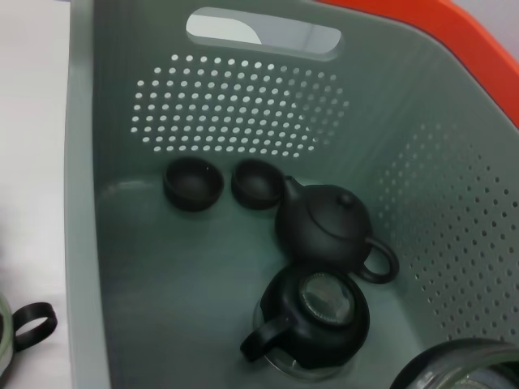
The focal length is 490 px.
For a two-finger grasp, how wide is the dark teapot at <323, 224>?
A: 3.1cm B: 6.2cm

B

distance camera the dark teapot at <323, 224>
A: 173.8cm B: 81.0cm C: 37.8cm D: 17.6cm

C

